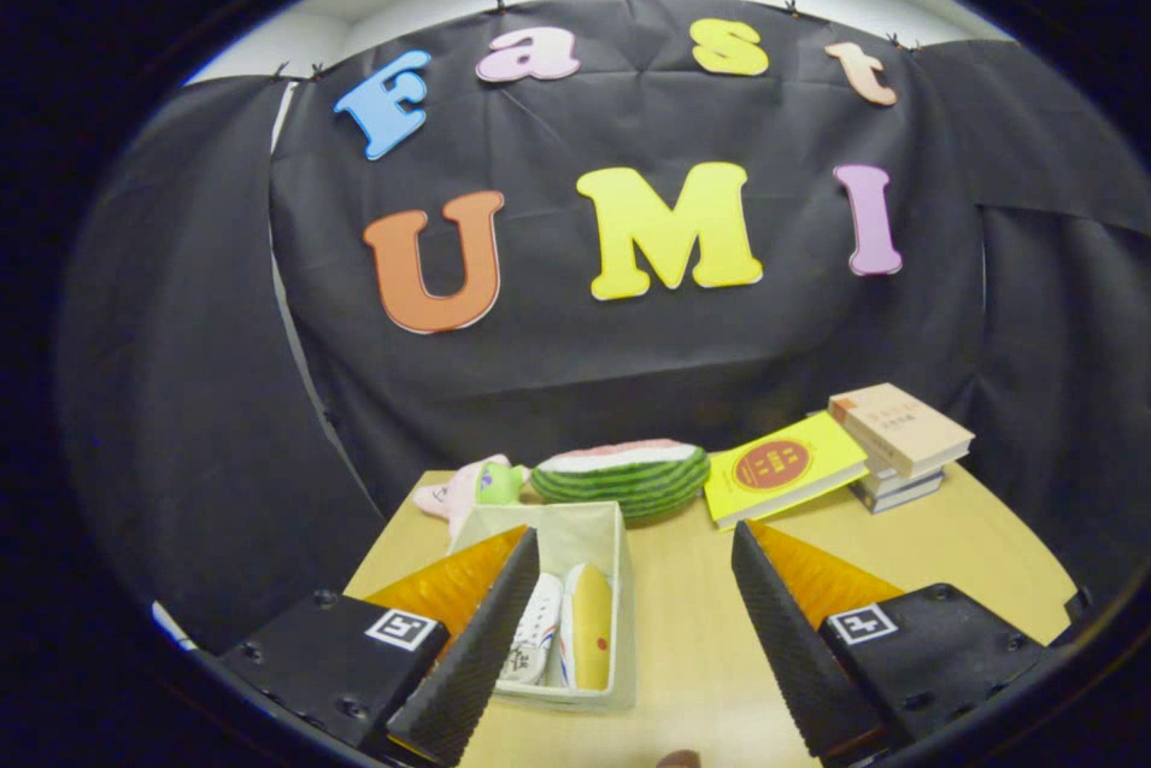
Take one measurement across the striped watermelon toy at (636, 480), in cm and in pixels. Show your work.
Physical size ≈ 27.6 cm
Endpoints: (541, 495), (709, 469)
Size in pixels = sqrt((709 - 541)^2 + (495 - 469)^2) = 170 px
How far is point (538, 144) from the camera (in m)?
0.644
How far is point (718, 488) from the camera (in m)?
0.619
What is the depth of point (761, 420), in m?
0.852
